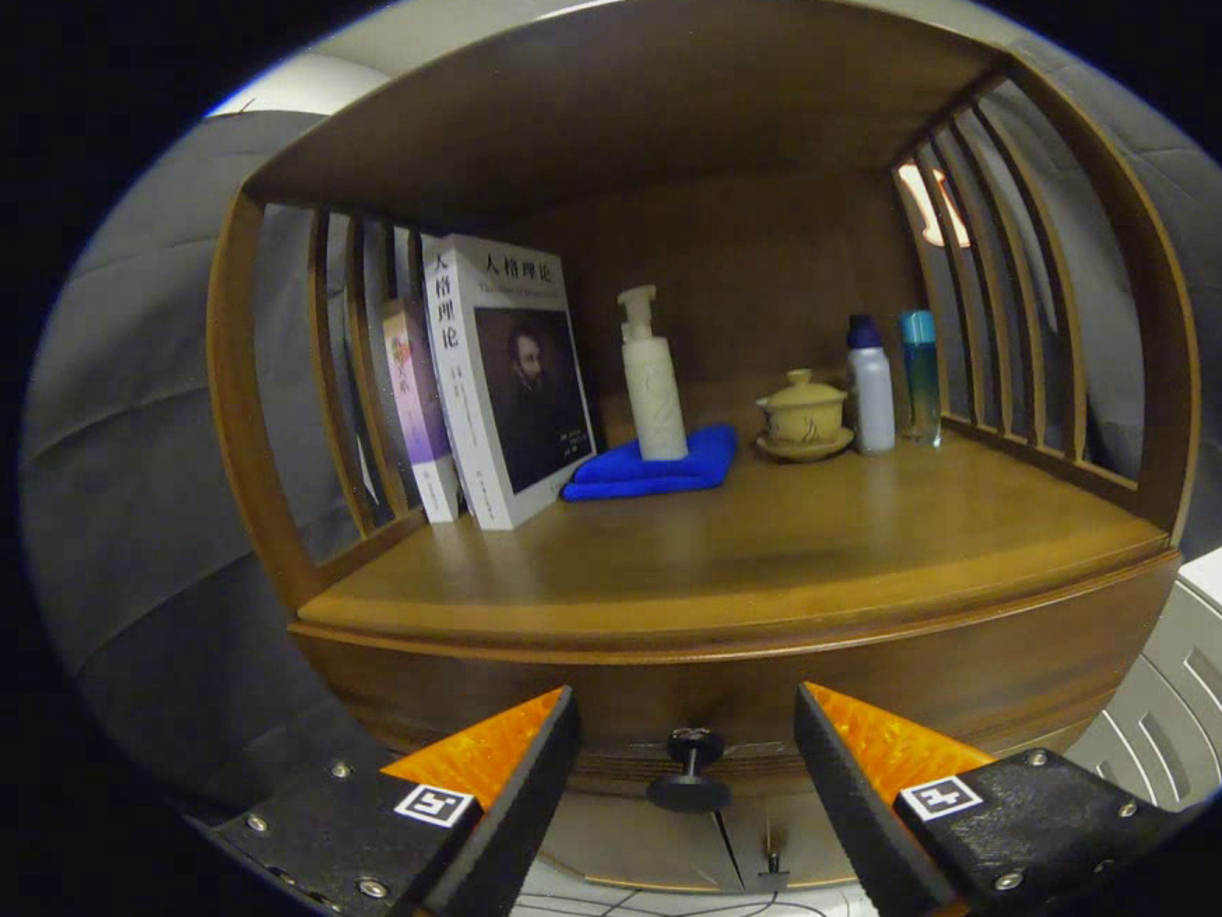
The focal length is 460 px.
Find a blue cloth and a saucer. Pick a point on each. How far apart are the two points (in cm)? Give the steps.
Blue cloth: at (614, 477), depth ≈ 36.2 cm
Saucer: at (800, 452), depth ≈ 36.1 cm
Gap in the image plane ≈ 15.2 cm
Depth gap = 36.2 - 36.1 = 0.1 cm
Total distance = sqrt(gap in the image plane^2 + depth gap^2) = sqrt(15.2^2 + 0.1^2) = 15.2 cm
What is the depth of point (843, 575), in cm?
19.2
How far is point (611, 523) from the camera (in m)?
0.30
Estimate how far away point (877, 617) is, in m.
0.16
